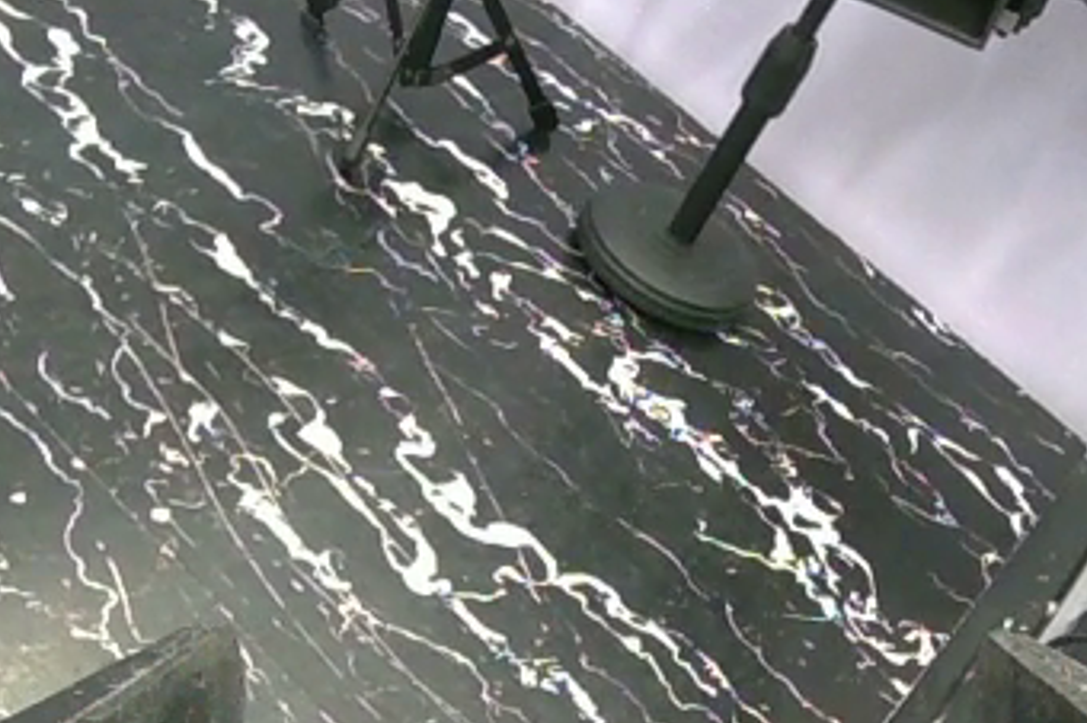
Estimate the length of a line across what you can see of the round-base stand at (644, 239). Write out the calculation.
Real size ≈ 10.3 cm
Edge pixels: (592, 201), (741, 312)
Size in pixels = √((741 - 592)² + (312 - 201)²) = 186 px
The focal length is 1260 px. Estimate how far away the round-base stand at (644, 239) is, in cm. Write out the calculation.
Depth = focal length · real size / size in pixels = 1260 · 10.3 / 186 = 69.8 cm
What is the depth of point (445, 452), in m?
0.549
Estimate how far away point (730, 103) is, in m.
0.846
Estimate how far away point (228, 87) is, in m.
0.651
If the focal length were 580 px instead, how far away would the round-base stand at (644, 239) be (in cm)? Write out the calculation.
Depth = focal length · real size / size in pixels = 580 · 10.3 / 186 = 32.1 cm
